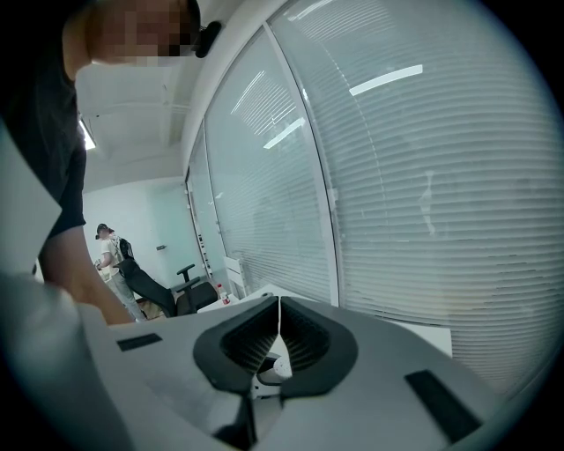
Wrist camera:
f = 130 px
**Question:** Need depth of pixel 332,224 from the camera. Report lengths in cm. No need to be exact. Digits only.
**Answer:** 40

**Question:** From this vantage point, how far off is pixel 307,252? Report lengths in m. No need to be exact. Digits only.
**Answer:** 0.50

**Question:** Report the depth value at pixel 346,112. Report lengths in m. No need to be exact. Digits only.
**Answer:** 0.29

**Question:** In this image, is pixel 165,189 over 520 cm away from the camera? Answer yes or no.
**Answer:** No.

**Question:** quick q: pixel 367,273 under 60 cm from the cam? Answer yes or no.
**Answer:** Yes.

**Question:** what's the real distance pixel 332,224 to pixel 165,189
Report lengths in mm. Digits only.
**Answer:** 3168

